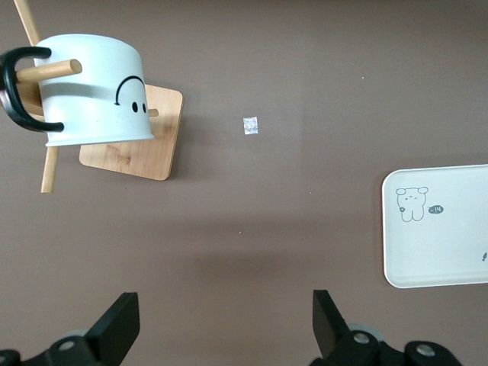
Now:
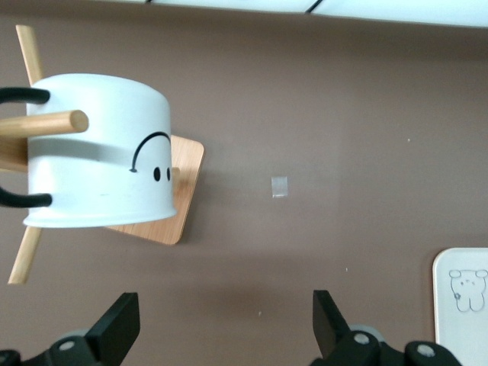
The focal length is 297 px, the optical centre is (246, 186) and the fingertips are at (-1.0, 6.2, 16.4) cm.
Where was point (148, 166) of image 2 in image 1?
[127, 101]
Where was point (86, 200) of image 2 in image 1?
[87, 125]
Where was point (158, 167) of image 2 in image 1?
[135, 102]
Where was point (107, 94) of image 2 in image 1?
[92, 48]
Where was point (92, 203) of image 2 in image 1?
[91, 127]
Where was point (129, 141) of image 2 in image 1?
[111, 82]
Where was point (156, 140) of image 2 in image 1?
[132, 82]
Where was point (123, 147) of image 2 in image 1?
[108, 87]
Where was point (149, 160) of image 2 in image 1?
[128, 96]
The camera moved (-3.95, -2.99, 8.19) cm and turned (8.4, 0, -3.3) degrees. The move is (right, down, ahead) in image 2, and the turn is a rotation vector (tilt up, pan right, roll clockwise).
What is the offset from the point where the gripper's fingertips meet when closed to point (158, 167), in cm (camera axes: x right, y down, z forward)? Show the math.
Match in image 1: (135, 102)
Lens distortion: small
Corrected for the turn = (135, 102) rotated by (-8.4, 0, 3.3) degrees = (142, 141)
Shift in y = 141 - 167 = -26 px
Pixels from centre = 141 - 186 = -45 px
Depth = (focal length * move down - pixels from centre * move ahead) / shift = (297 * (-2.99) - (-45) * 8.19) / (-26) = (-888.03 - (-368.55)) / (-26) = -519.48 / (-26) = 20.0 cm
Right of the camera = (x - centre x) * depth / focal length = (158 - 246) * 20.0 / 297 = -5.9 cm
Down from the camera = (y - centre y) * depth / focal length = (167 - 186) * 20.0 / 297 = -1.3 cm
From the fingertips = (right, down, depth) - fingertips = (-5.9, -1.3, 20.0) - (-1.0, 6.2, 16.4) = (-4.9, -7.5, 3.6) cm
Is that point where the fingertips would close? no
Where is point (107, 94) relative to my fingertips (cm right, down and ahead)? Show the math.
Match in image 1: (92, 48)
Lens distortion: small
Corrected for the turn = (92, 48) rotated by (-8.4, 0, 3.3) degrees = (107, 90)
Shift in y = 90 - 94 = -4 px, too small to triangulate
Depth ≈ 16.7 cm
Right of the camera = (x - centre x) * depth / focal length = (107 - 246) * 16.7 / 297 = -7.8 cm
Down from the camera = (y - centre y) * depth / focal length = (94 - 186) * 16.7 / 297 = -5.2 cm
From the fingertips = (right, down, depth) - fingertips = (-7.8, -5.2, 16.7) - (-1.0, 6.2, 16.4) = (-6.8, -11.4, 0.3) cm
Is that point where the fingertips would close? no
